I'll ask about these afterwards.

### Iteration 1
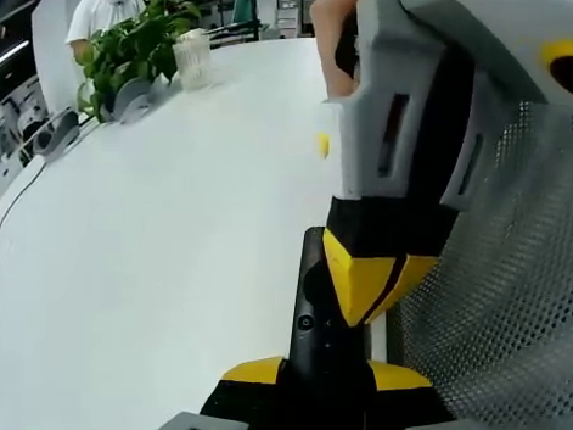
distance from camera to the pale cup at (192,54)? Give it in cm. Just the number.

44.0

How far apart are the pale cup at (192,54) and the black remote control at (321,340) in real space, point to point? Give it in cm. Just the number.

56.1

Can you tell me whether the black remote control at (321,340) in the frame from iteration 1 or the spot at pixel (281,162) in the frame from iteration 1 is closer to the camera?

black remote control at (321,340) in the frame from iteration 1


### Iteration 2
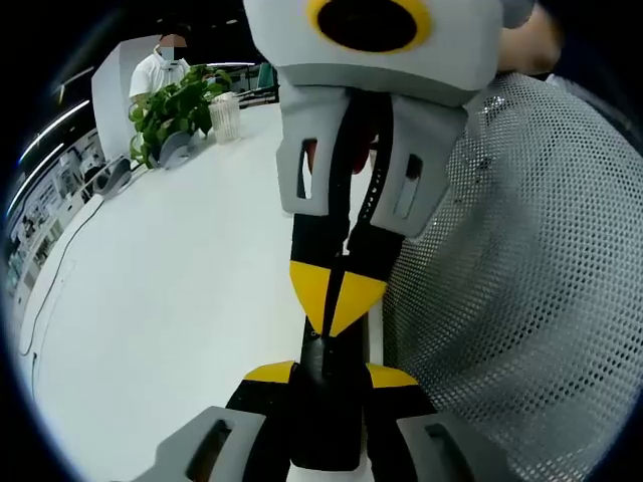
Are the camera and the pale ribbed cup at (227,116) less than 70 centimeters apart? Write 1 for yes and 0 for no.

1

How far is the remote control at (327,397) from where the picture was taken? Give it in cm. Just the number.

9.9

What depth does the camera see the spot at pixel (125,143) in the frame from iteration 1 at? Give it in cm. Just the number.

37.3

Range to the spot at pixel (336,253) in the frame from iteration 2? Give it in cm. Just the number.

10.2

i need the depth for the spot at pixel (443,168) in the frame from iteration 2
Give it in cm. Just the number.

7.4

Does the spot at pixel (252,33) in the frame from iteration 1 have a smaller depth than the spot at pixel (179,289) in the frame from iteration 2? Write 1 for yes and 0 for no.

0

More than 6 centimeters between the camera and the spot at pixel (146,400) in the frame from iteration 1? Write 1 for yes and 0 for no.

1

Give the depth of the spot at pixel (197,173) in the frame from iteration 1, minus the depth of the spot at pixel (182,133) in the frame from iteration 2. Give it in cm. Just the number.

-9.9

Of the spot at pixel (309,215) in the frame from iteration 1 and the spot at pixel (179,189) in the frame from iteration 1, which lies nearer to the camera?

spot at pixel (309,215) in the frame from iteration 1

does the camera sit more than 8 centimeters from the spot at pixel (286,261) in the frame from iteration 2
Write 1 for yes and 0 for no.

1

